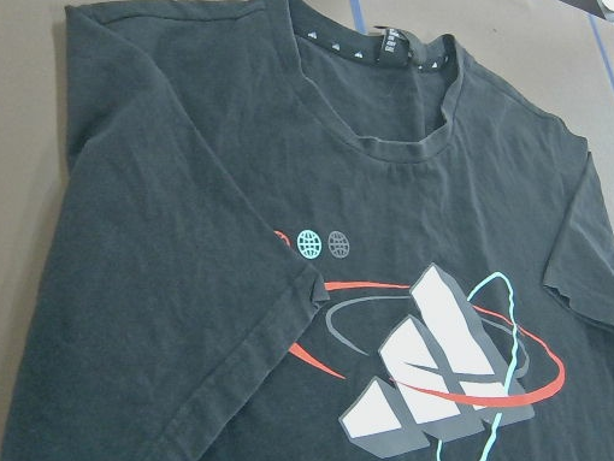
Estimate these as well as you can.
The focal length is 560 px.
Q1. distance from the surface at <344, 46> to the surface at <478, 378>?
Options: 258 mm | 467 mm
A1. 258 mm

Q2. distance from the surface at <177, 279> to the surface at <285, 104>?
Options: 35 mm | 144 mm | 18 mm | 71 mm
A2. 144 mm

Q3. distance from the surface at <226, 88> to the surface at <476, 450>?
Options: 841 mm | 162 mm | 280 mm | 485 mm
A3. 280 mm

Q4. I need to know which of the surface at <476, 450> and the surface at <355, 65> is farther from the camera.
Options: the surface at <355, 65> | the surface at <476, 450>
A4. the surface at <355, 65>

Q5. Find the distance between the surface at <344, 46> and the camera.
Options: 91 mm | 196 mm | 42 mm | 419 mm
A5. 419 mm

Q6. Which is closer to the camera if you compare the surface at <177, 279> and the surface at <226, 88>?
Options: the surface at <177, 279> | the surface at <226, 88>
A6. the surface at <177, 279>

